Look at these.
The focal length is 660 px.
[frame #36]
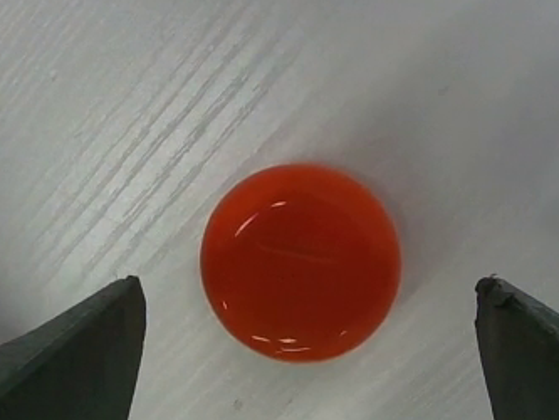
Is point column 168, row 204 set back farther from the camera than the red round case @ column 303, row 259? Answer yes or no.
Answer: yes
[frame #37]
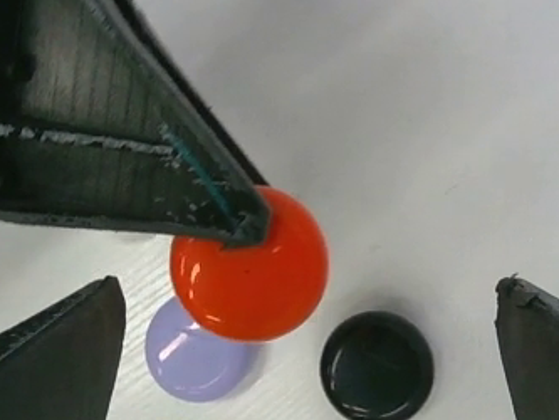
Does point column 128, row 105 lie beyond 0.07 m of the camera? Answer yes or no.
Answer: yes
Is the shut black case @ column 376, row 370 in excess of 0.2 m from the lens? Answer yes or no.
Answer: yes
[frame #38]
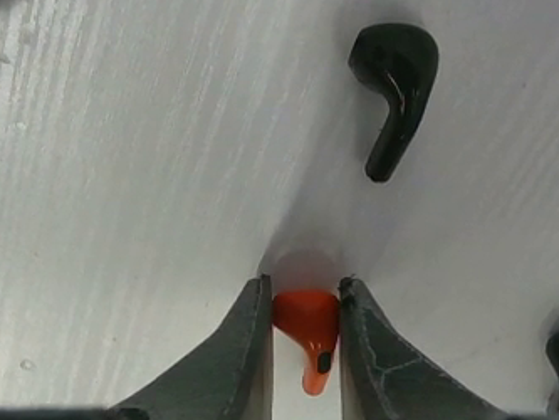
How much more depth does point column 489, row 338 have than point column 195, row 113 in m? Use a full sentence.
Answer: Along the optical axis, point column 489, row 338 is offset behind point column 195, row 113 by 0.028 m.
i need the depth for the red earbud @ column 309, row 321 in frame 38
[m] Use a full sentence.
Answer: The estimated depth of the red earbud @ column 309, row 321 in frame 38 from the camera is 0.145 m.
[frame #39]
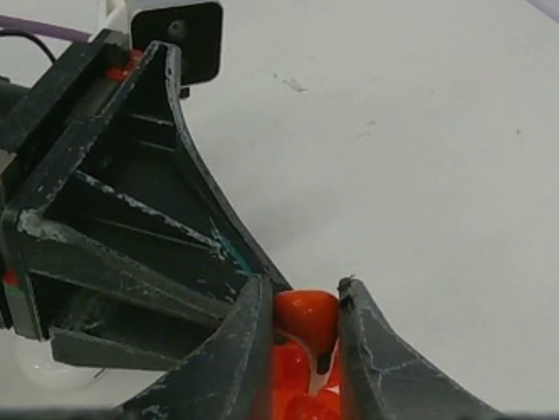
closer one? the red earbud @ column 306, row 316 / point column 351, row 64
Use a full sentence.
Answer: Of the red earbud @ column 306, row 316 and point column 351, row 64, nearest the camera position is the red earbud @ column 306, row 316.
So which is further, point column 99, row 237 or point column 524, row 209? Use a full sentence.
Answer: Of point column 99, row 237 and point column 524, row 209, the one with the larger depth is point column 524, row 209.
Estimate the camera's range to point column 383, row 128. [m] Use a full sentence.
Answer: In this image, the depth of point column 383, row 128 is roughly 0.473 m.
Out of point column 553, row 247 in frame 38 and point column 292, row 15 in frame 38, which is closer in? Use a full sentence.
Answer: Comparing point column 553, row 247 in frame 38 and point column 292, row 15 in frame 38, the smaller distance from the camera belongs to point column 292, row 15 in frame 38.
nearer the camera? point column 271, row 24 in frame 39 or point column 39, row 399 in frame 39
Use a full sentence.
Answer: Looking at point column 271, row 24 in frame 39 and point column 39, row 399 in frame 39, what sits nearer the lens is point column 39, row 399 in frame 39.
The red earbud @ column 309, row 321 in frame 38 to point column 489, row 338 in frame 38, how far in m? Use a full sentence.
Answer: A straight line from the red earbud @ column 309, row 321 in frame 38 to point column 489, row 338 in frame 38 would be 0.049 m long.
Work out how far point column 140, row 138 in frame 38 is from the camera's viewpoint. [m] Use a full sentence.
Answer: Point column 140, row 138 in frame 38 sits 0.135 m from the camera.
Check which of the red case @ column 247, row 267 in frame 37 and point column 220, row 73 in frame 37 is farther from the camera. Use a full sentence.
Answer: When the red case @ column 247, row 267 in frame 37 and point column 220, row 73 in frame 37 are compared by camera distance, the farther is point column 220, row 73 in frame 37.
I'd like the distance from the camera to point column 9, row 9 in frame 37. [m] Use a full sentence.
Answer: From the lens, point column 9, row 9 in frame 37 is about 0.162 m away.
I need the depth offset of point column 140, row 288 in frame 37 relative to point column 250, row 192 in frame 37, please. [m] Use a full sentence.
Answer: Along the optical axis, point column 140, row 288 in frame 37 is offset behind point column 250, row 192 in frame 37 by 0.133 m.
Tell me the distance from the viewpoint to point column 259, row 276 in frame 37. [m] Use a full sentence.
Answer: The estimated depth of point column 259, row 276 in frame 37 from the camera is 0.194 m.
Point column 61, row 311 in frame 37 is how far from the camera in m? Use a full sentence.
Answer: From the lens, point column 61, row 311 in frame 37 is about 0.122 m away.
